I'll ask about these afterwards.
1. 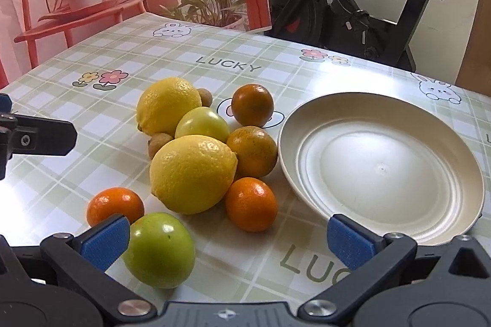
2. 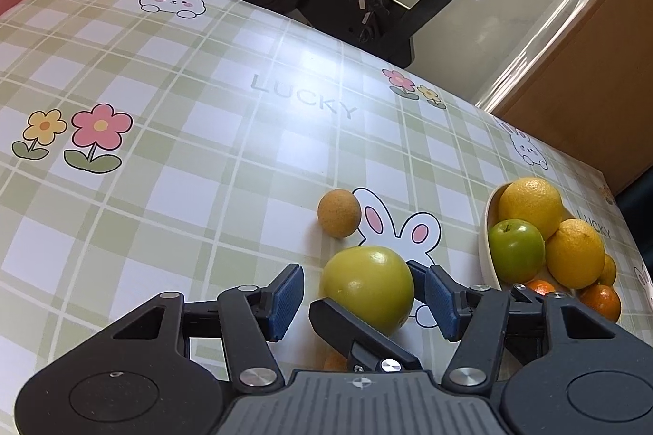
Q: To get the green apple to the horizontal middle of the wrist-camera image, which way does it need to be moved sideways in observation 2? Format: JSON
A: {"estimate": "left"}
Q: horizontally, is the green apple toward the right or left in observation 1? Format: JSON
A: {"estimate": "left"}
